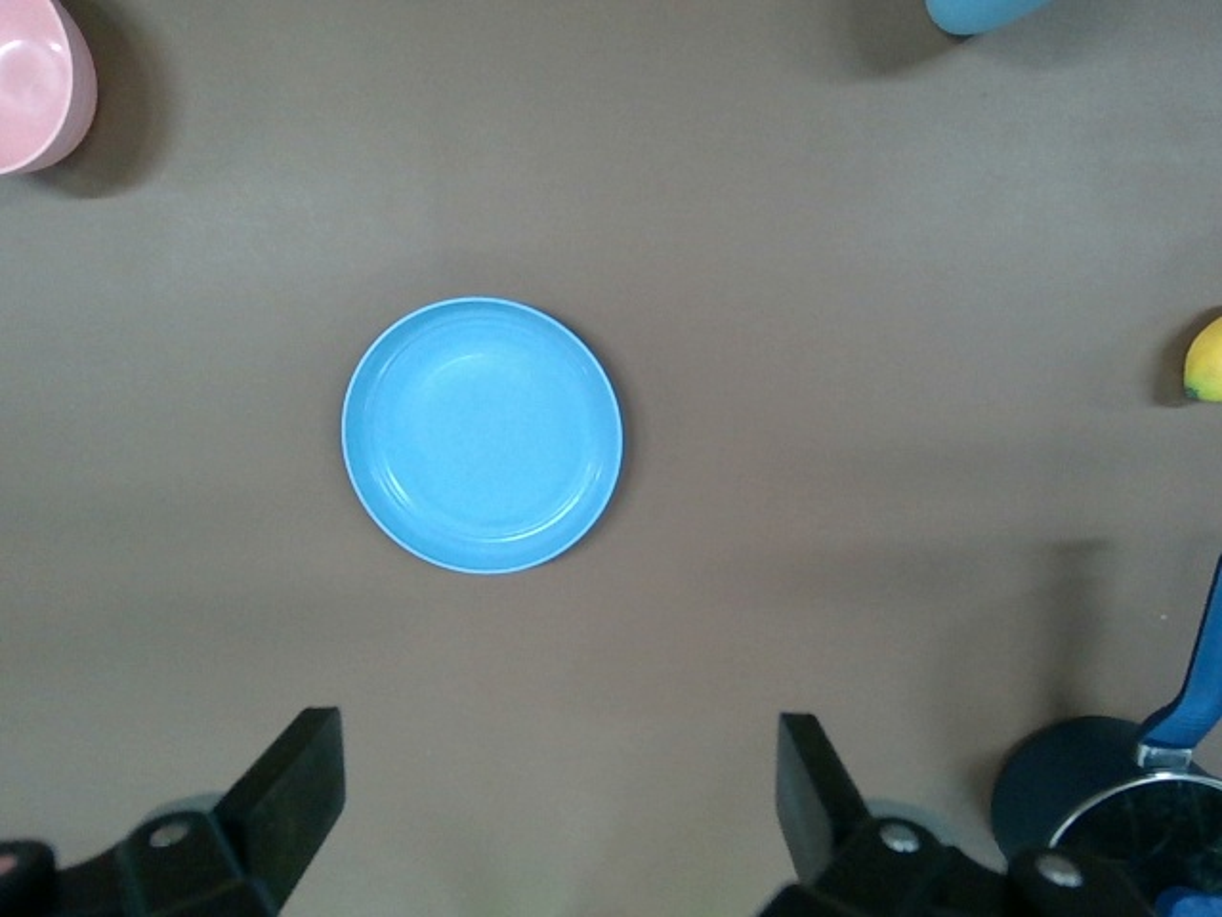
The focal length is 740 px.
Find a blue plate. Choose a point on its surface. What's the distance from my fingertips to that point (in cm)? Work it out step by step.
Where the fingertips would meet: pixel (567, 730), depth ≈ 16.4 cm
Blue plate: pixel (482, 415), depth ≈ 53.9 cm
Forward = object depth − fingertip depth = 53.9 − 16.4 = 37.5 cm
Right of the fingertips ≈ -8.7 cm
Down from the fingertips ≈ -9.3 cm
Straight-line distance = √(forward² + right² + down²) = √(37.5² + (-8.7)² + (-9.3)²) = 39.6 cm
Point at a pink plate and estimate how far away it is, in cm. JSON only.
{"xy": [48, 85], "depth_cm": 49.5}
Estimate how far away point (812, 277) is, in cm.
51.9
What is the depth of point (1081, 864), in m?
0.095
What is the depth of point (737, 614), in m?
0.571
